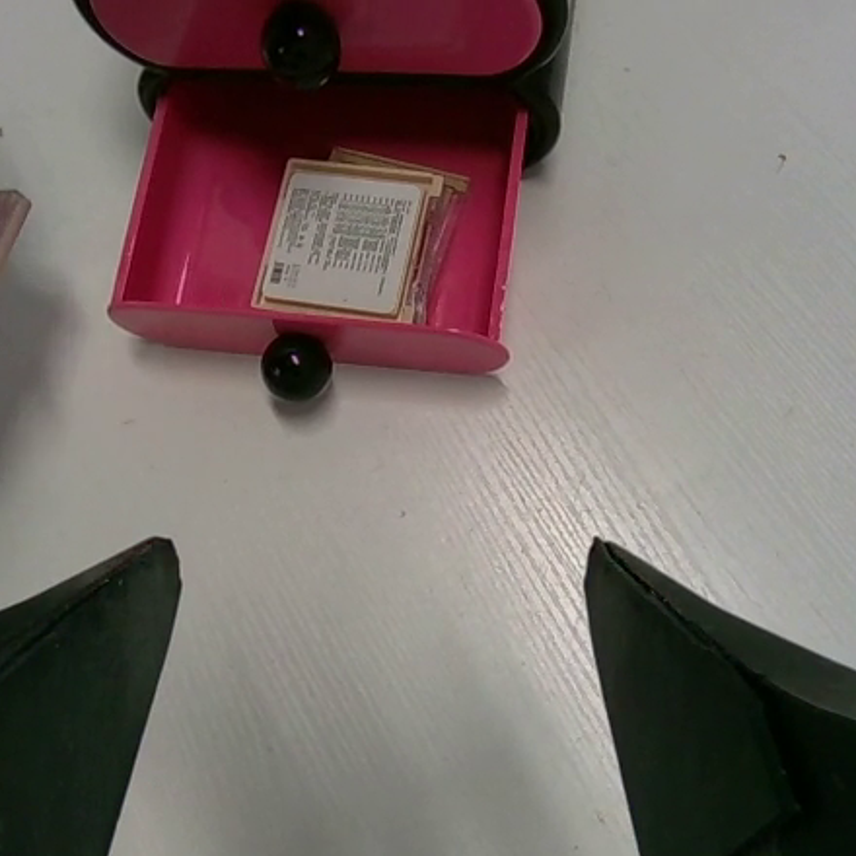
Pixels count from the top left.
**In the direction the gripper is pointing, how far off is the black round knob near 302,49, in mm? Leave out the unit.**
218

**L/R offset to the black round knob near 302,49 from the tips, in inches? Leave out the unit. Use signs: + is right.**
-1.4

